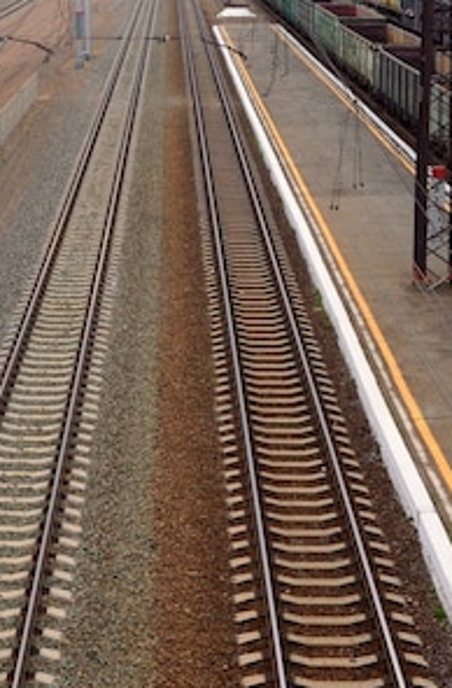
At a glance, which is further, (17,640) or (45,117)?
(45,117)

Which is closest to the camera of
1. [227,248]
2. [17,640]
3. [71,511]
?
[17,640]

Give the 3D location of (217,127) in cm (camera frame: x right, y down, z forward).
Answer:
(-28, -779, 4632)

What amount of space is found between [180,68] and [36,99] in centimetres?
1226

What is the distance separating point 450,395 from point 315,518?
4.58 meters

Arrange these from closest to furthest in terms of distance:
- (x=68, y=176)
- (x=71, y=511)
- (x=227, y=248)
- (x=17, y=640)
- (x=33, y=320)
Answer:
(x=17, y=640) < (x=71, y=511) < (x=33, y=320) < (x=227, y=248) < (x=68, y=176)

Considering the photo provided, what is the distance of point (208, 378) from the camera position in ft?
69.4

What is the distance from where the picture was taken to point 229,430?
62.1 feet

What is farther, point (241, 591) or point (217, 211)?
point (217, 211)

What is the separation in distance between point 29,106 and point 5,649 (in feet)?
133

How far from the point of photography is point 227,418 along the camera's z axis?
19.4 metres

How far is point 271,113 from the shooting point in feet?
157

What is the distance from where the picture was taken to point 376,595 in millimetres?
14316

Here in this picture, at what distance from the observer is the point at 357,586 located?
48.8ft

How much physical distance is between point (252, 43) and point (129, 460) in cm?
5807

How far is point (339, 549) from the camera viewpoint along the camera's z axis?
51.0ft

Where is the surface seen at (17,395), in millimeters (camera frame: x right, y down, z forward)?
(-3252, 802, 20177)

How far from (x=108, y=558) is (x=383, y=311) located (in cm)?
1025

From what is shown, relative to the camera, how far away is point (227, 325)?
23112mm

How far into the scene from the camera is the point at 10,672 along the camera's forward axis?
12831 mm

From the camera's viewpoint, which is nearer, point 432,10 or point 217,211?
point 432,10

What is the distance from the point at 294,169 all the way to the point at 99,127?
37.2ft

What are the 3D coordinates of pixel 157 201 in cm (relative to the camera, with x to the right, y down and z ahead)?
(-183, -380, 3452)
